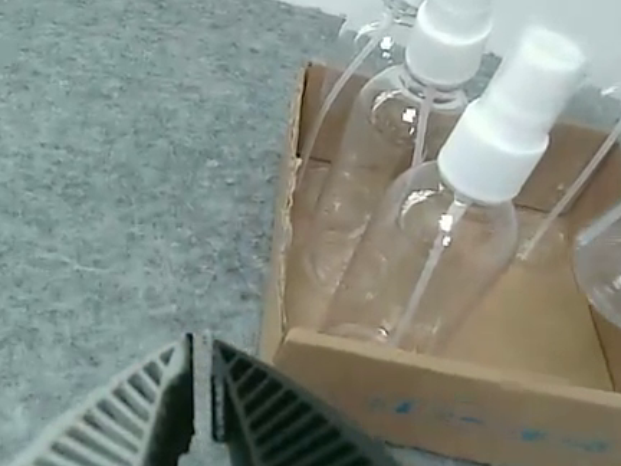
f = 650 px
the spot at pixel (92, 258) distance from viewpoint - 23.4 cm
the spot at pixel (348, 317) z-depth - 23.1 cm
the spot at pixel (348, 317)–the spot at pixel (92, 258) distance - 9.6 cm
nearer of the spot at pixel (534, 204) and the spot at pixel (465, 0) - The spot at pixel (465, 0)
